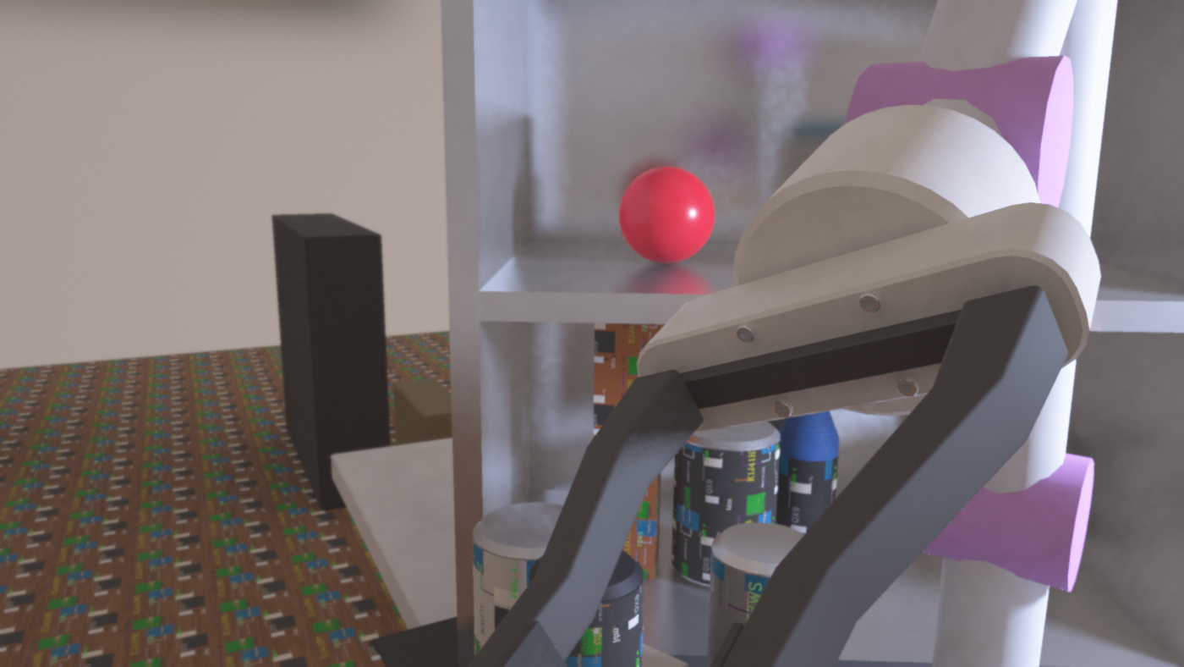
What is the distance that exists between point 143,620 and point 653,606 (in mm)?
1859

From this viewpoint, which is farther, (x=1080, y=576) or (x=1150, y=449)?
(x=1080, y=576)

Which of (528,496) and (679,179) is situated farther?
(528,496)

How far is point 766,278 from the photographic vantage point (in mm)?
242

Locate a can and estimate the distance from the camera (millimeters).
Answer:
(720, 491), 594 millimeters

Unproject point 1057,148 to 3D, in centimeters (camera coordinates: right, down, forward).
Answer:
(16.7, -6.6, 31.2)

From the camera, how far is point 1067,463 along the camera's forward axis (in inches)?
15.39

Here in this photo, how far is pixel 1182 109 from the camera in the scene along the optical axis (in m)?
0.54

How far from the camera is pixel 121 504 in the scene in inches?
105.08

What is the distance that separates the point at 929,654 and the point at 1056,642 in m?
0.09

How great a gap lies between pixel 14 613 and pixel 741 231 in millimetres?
2120

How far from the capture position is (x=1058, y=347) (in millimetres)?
173

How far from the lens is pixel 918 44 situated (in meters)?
0.69

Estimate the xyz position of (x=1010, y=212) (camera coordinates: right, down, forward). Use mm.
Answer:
(94, -27, 196)

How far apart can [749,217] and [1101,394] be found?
29.3cm

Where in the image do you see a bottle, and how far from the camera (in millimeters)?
(806, 470), 660 millimeters

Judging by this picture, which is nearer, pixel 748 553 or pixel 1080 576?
pixel 748 553

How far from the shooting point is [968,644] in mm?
415

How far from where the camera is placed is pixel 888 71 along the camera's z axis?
1.067 feet
